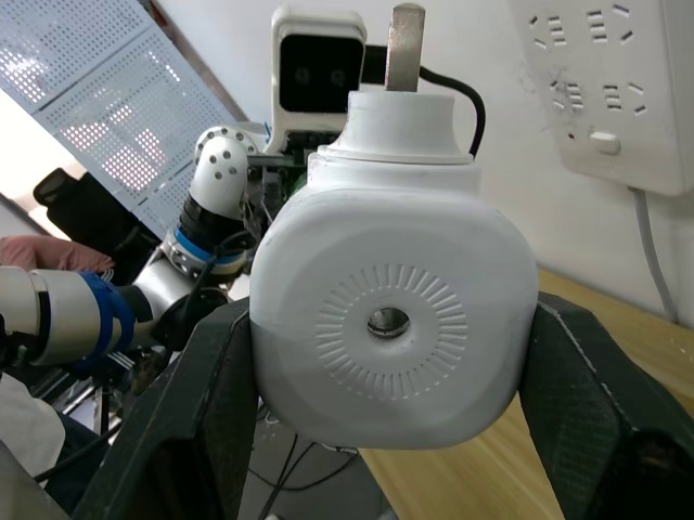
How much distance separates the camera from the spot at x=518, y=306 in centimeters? ~8.2 cm
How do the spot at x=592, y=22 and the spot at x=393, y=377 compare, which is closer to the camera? The spot at x=393, y=377
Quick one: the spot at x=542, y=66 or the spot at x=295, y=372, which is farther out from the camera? The spot at x=542, y=66
